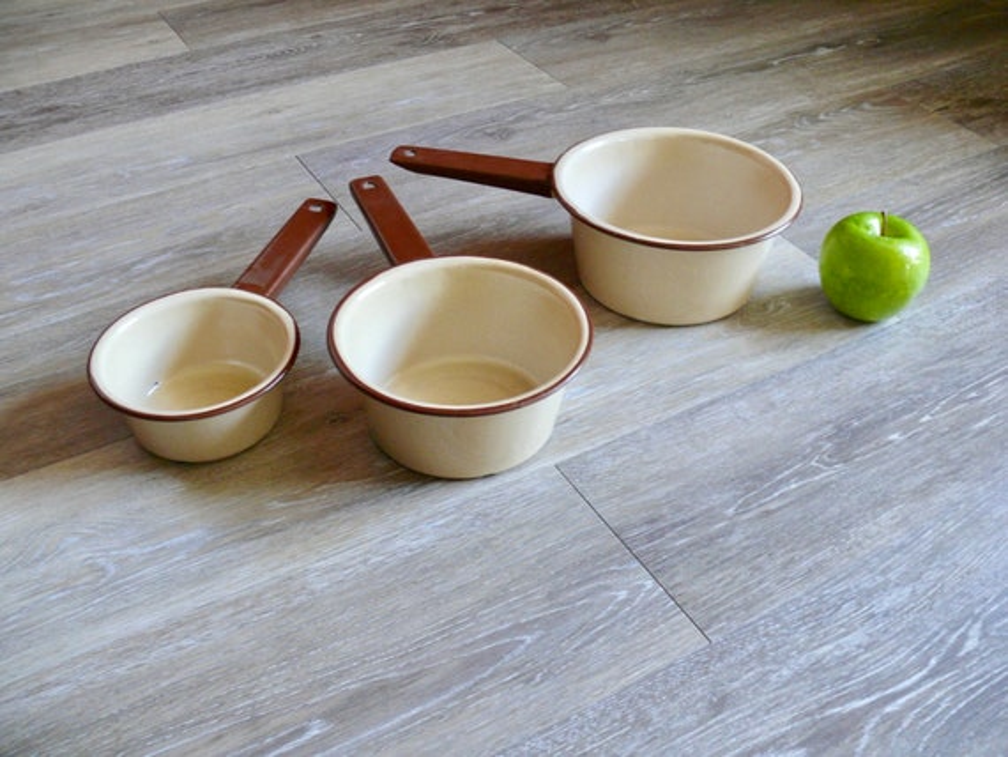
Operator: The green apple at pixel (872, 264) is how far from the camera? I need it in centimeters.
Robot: 116.7
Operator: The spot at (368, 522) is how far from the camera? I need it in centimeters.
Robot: 106.2
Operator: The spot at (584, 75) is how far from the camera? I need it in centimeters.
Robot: 152.2
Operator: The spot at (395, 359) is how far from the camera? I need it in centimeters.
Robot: 114.5
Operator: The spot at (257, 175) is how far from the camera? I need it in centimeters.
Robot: 136.4
